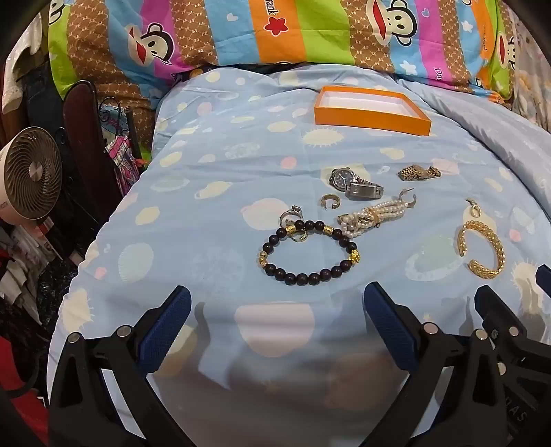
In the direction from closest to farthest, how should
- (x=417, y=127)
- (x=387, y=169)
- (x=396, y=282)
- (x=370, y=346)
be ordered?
1. (x=370, y=346)
2. (x=396, y=282)
3. (x=387, y=169)
4. (x=417, y=127)

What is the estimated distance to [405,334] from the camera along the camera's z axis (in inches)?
2.49

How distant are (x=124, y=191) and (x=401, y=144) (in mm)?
644

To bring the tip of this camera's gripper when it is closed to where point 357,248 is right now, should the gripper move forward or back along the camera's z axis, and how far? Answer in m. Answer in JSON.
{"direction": "forward", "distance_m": 0.022}

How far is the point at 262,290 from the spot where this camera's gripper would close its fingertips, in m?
0.02

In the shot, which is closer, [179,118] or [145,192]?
[145,192]

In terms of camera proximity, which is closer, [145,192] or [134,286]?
[134,286]

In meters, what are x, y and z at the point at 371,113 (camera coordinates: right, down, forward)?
(0.153, -0.176, 0.282)

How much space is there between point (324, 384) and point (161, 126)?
0.69 meters

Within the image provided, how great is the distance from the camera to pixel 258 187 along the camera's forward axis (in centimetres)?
22.3

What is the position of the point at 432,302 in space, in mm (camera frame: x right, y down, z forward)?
(107, 54, 108)

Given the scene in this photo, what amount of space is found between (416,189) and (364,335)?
0.523 feet

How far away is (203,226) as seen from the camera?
0.20 meters

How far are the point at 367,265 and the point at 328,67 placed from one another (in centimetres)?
58.9

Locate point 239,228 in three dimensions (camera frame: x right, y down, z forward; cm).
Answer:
(-3.2, 0.5, 18.6)

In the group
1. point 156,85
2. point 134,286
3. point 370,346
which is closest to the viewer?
point 370,346

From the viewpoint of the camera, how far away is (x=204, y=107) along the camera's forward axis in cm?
54.3

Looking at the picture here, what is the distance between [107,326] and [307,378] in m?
0.17

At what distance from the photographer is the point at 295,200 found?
0.657 ft

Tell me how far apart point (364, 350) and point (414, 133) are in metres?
0.33

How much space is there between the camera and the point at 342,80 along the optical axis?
18.34 inches

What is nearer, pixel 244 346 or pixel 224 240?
pixel 244 346

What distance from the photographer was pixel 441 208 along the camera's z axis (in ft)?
0.53

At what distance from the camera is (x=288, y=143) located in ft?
0.94

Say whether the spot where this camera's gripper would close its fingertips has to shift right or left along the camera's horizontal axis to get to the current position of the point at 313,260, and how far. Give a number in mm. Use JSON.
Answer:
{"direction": "right", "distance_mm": 28}

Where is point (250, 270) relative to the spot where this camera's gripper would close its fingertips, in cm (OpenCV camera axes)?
(-1.8, 0.0, 2.4)

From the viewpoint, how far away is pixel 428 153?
9.05 inches
